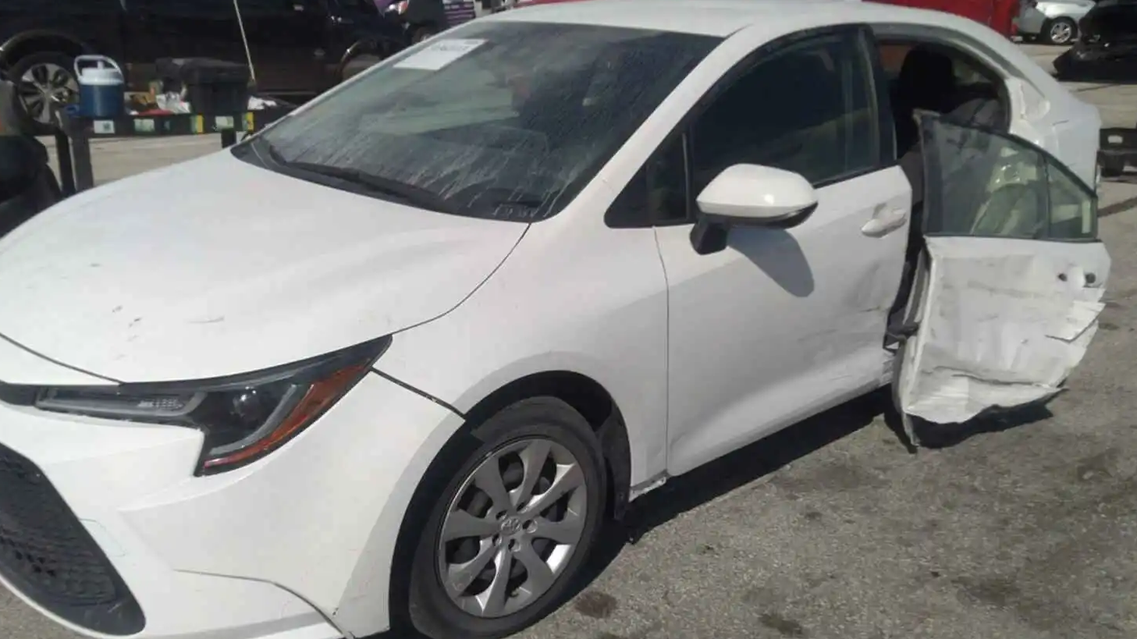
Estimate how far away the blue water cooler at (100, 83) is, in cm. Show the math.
Endpoints: (100, 55), (100, 120)
Actual size: about 34.9 cm
Size in the image = 120 - 55 = 65 px
Focal length: about 1120 px
Distance from the camera = focal length * actual size / size in the image = 1120 * 34.9 / 65 = 601.4 cm
